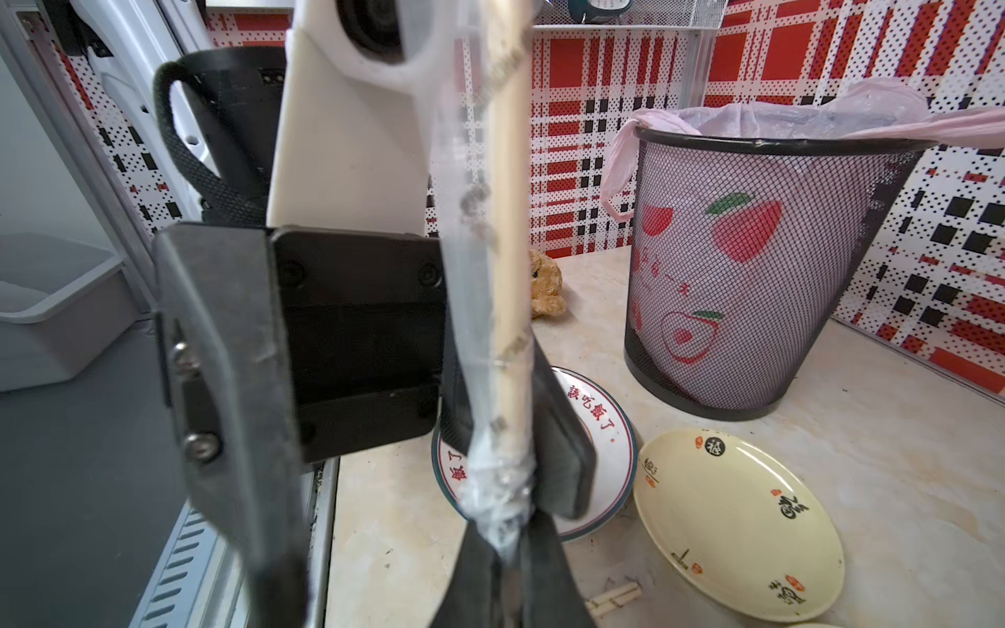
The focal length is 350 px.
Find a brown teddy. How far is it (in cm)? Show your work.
Position in the image: (546, 273)
Edge pixels: (546, 255), (549, 315)
Size in pixels = sqrt((549 - 546)^2 + (315 - 255)^2) = 60 px
Actual size ≈ 8.9 cm
Distance = focal length * actual size / size in pixels = 350 * 8.9 / 60 = 51.9 cm
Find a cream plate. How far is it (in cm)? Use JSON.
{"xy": [738, 524], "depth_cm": 30.0}
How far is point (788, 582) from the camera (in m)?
0.263
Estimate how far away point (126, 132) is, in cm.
50.5
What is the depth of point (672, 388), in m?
0.406
